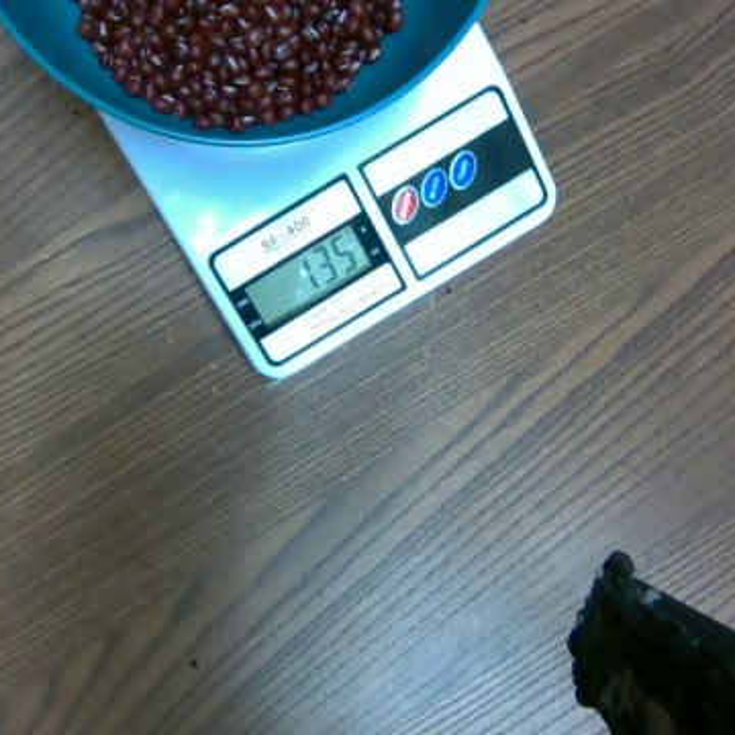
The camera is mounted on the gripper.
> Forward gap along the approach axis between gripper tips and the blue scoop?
6.5 inches
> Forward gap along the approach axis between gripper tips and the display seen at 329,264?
8.1 inches
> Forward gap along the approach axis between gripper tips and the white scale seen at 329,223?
8.2 inches
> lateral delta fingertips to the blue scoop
1.9 inches to the right
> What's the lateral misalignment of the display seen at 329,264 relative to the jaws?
0.8 inches to the right
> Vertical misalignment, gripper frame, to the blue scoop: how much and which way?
2.9 inches up
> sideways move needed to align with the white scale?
0.8 inches to the right
